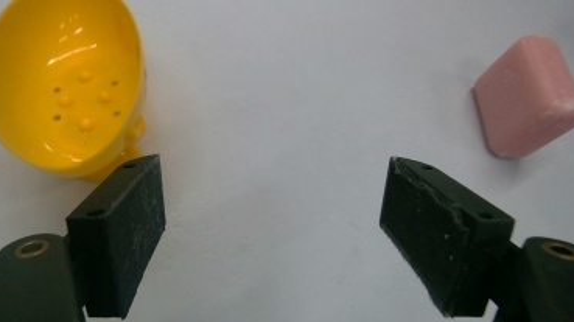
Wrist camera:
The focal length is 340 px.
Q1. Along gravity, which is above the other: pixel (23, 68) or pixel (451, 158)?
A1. pixel (23, 68)

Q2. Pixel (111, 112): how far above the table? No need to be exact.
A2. approx. 3 centimeters

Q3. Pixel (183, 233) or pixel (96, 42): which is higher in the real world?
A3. pixel (96, 42)

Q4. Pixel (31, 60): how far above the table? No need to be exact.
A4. approx. 4 centimeters

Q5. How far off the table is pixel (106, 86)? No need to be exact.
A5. approx. 3 centimeters

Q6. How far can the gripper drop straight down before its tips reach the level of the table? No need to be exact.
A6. approx. 9 centimeters

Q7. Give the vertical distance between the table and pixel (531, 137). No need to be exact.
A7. approx. 3 centimeters

